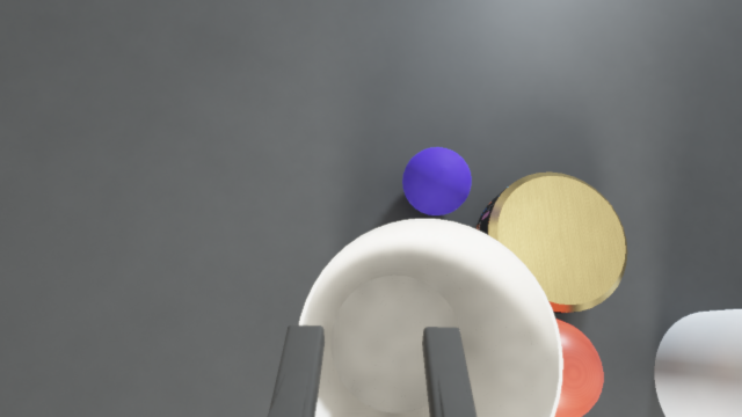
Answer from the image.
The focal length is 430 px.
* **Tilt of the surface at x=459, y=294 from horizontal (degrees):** 81
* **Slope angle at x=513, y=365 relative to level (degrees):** 86
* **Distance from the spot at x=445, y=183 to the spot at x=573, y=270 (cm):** 9
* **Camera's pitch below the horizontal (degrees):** 74
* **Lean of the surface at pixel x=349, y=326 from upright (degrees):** 90
